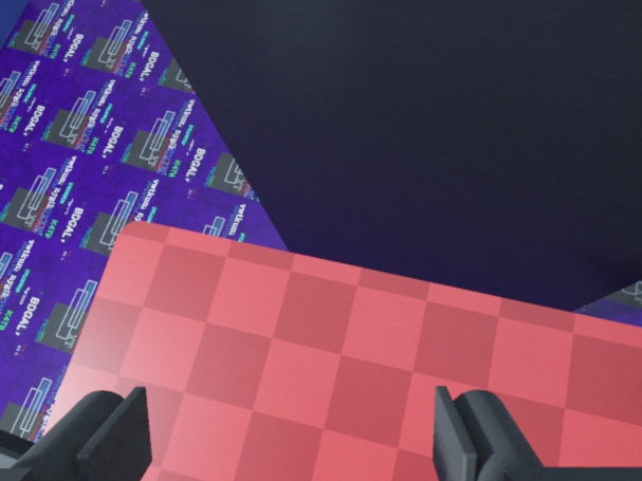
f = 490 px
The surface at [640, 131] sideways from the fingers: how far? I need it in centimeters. 22.7 cm right
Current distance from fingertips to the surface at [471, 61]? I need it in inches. Around 12.1 in
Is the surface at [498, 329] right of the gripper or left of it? Right
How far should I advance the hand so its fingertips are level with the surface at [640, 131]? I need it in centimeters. Around 26.9 cm
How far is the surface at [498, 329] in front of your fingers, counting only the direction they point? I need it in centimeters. Around 13.0 cm
